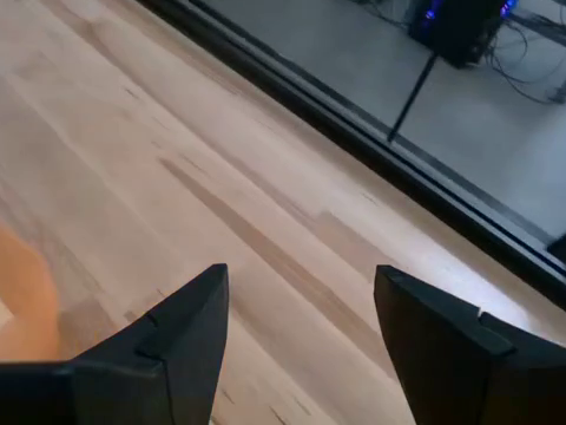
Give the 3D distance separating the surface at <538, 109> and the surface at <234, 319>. 244.2 cm.
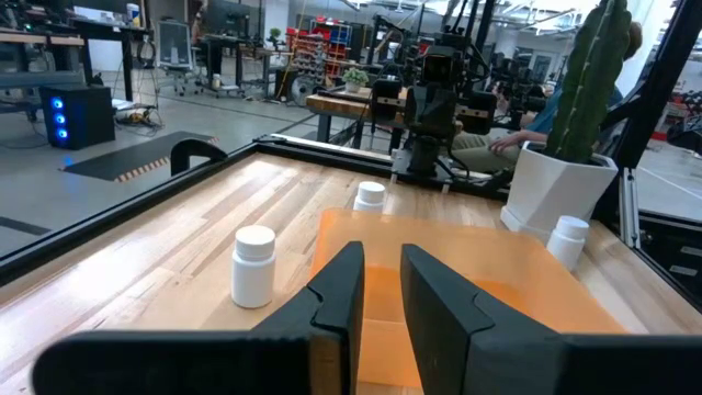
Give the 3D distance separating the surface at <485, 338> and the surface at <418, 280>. 2.9 cm.
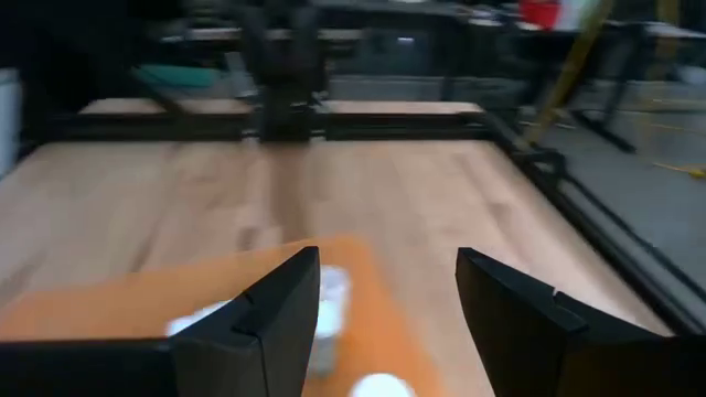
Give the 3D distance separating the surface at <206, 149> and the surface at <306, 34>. 27.8 cm.
